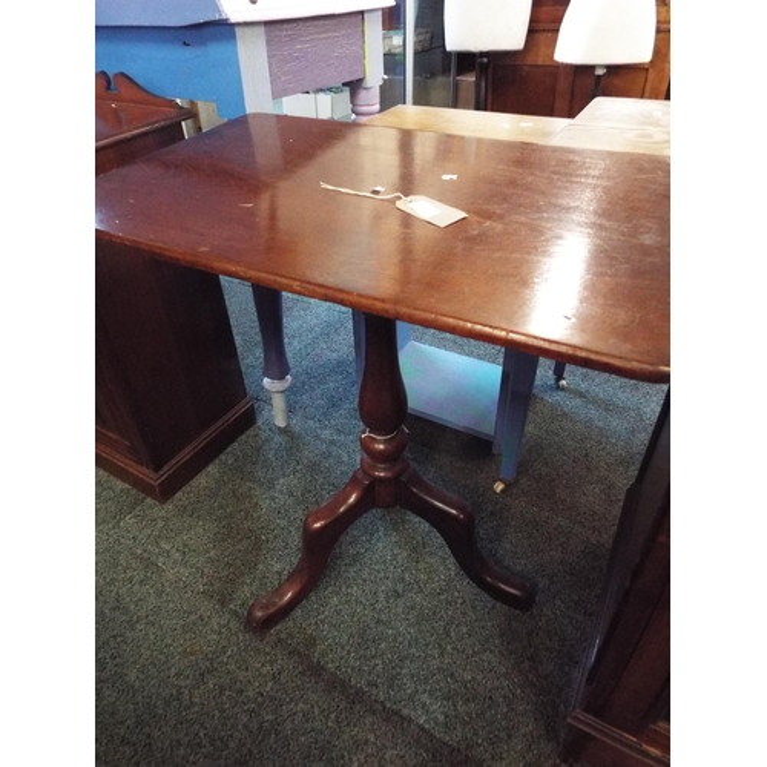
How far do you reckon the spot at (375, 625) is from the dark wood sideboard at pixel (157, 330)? roughly 2.4 feet
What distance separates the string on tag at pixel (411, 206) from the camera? roughly 3.2 feet
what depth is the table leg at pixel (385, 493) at roughly 4.5 feet
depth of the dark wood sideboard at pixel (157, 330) roughly 4.9 feet
